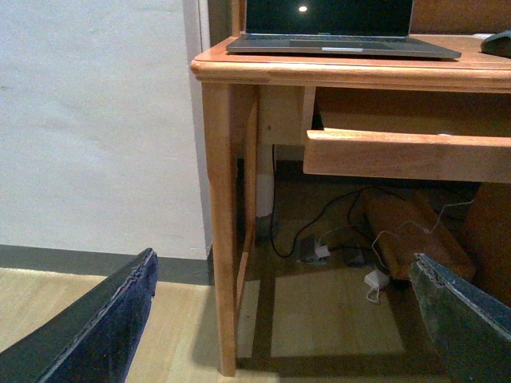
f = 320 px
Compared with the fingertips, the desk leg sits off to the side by 44 mm to the left.
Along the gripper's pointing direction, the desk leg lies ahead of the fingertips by 342 mm.
